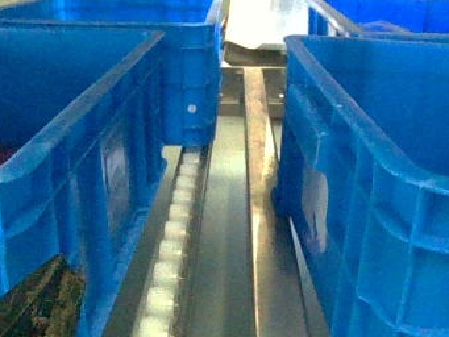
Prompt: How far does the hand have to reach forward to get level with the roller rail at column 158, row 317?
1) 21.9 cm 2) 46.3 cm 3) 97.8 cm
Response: 1) 21.9 cm

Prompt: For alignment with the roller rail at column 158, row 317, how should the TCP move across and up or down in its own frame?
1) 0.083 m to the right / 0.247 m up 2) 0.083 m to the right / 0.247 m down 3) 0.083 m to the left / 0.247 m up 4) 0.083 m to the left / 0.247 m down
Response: 4) 0.083 m to the left / 0.247 m down

